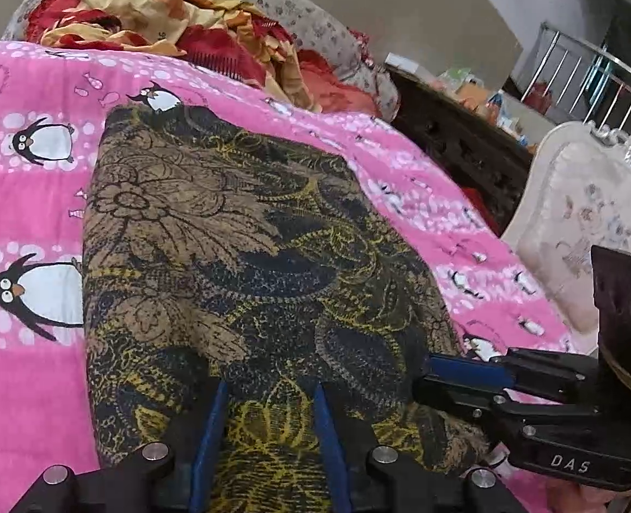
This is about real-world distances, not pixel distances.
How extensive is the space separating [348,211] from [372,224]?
0.02 metres

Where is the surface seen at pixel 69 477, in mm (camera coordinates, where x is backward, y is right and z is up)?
(-51, -58, -51)

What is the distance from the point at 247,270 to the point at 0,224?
14.4 centimetres

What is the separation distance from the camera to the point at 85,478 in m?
0.05

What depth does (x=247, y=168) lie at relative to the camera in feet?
0.74

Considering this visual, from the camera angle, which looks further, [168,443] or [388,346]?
[388,346]

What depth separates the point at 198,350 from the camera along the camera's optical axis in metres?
0.11

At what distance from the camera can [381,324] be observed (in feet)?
0.53

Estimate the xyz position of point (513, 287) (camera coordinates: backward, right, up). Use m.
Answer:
(-0.430, 0.291, -0.034)

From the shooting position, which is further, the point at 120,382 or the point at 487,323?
the point at 487,323

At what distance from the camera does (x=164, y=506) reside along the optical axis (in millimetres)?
52

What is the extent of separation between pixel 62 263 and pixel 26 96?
6.95 inches

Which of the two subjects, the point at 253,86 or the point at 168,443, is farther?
the point at 253,86

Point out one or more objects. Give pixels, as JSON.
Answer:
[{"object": "metal railing", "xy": [625, 92]}, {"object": "white padded chair", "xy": [598, 223]}]

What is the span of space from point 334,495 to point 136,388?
67 millimetres

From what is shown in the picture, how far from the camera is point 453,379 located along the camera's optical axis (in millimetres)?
155

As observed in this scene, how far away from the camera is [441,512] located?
0.06 meters

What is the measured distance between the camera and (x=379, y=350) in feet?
0.50
